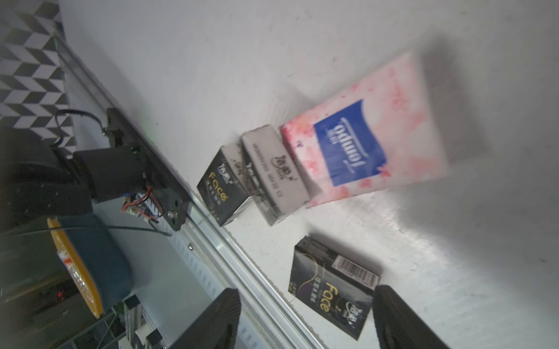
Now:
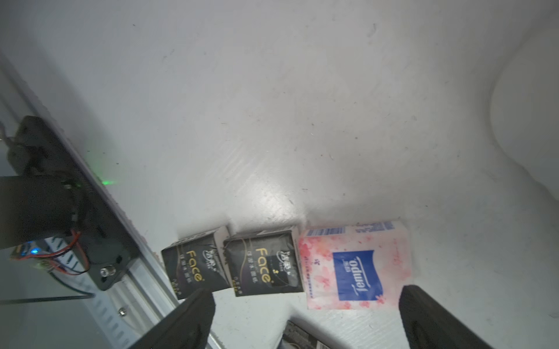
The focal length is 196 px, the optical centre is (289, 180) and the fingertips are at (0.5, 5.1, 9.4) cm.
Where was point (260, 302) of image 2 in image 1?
[280, 224]
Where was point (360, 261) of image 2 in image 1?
[348, 123]
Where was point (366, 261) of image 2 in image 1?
[355, 120]
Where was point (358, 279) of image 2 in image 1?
[350, 150]
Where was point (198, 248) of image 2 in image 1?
[215, 167]
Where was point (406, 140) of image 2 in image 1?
out of view
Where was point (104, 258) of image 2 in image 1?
[169, 205]
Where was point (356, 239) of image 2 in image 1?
[339, 94]
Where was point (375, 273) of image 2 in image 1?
[370, 133]
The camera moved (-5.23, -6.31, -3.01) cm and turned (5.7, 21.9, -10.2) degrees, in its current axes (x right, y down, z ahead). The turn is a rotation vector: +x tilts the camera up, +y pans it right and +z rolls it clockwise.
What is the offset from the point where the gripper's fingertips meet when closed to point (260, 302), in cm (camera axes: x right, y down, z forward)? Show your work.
Same point in image 1: (280, 224)
Lens distortion: small
With the camera's turn undone = (280, 224) rotated by (-5.7, -21.9, 10.2) degrees = (187, 241)
Parallax in x = 187 - 260 = -73 px
Pixels from centre = 187 - 289 = -102 px
Depth = (focal length * move right - pixels from centre * move ahead) / parallax = (196 * (-5.23) - (-102) * (-3.01)) / (-73) = (-1025.08 - 307.02) / (-73) = -1332.1 / (-73) = 18.2 cm
Right of the camera ≈ -2.7 cm
Down from the camera ≈ 10.7 cm
From the fingertips = (right, down, depth) - fingertips = (-2.7, 10.7, 18.2) - (0.5, 5.1, 9.4) = (-3.2, 5.6, 8.8) cm
Would closing now pinch that exact spot? no
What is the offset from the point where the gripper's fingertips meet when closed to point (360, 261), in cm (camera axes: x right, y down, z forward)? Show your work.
Same point in image 1: (348, 123)
Lens distortion: small
With the camera's turn undone = (348, 123) rotated by (-5.7, -21.9, 10.2) degrees = (278, 150)
Parallax in y = 150 - 261 = -111 px
Pixels from centre = 150 - 180 = -30 px
Depth = (focal length * move down - pixels from centre * move ahead) / parallax = (196 * (-6.31) - (-30) * (-3.01)) / (-111) = (-1236.76 - 90.3) / (-111) = -1327.06 / (-111) = 12.0 cm
Right of the camera ≈ 4.4 cm
Down from the camera ≈ 4.7 cm
From the fingertips = (right, down, depth) - fingertips = (4.4, 4.7, 12.0) - (0.5, 5.1, 9.4) = (3.9, -0.4, 2.6) cm
Would closing now pinch that exact spot? no
